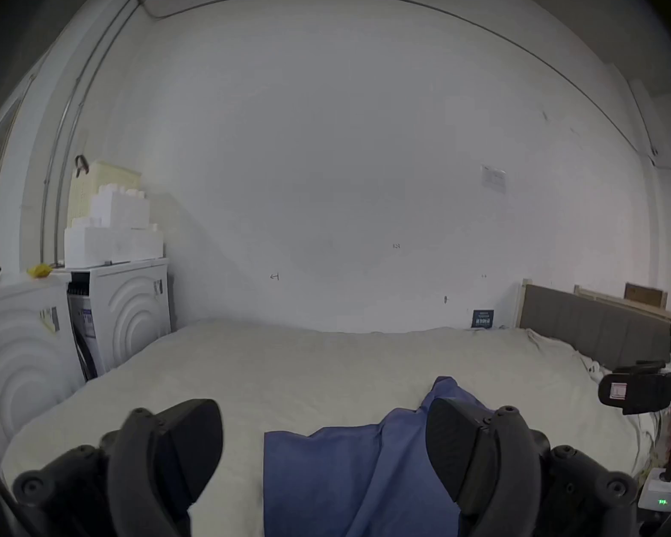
By my estimate, the surface at (379,123) is 1.25 m from the camera.
The camera is separated from the surface at (416,224) by 1.31 m.
In camera coordinates, the surface at (491,240) has a depth of 1.34 m.
The picture puts the surface at (477,310) at a depth of 1.36 m.
The real-world distance between the surface at (491,240) and the surface at (324,238) is approximately 1.05 m.
By my estimate, the surface at (324,238) is 1.27 m from the camera.
